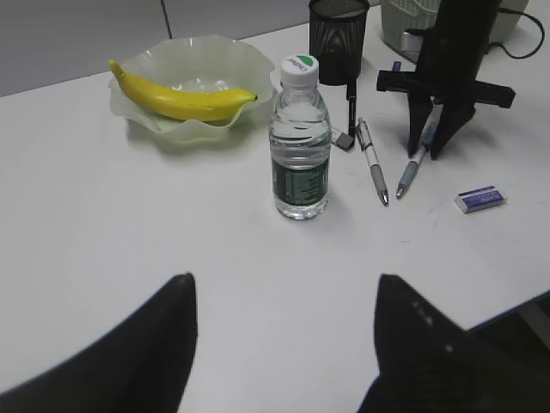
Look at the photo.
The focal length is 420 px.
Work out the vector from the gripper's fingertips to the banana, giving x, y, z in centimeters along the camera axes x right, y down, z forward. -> (-8.8, -13.8, 41.6)
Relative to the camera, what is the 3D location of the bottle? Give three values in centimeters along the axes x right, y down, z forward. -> (2.2, -6.0, 36.4)
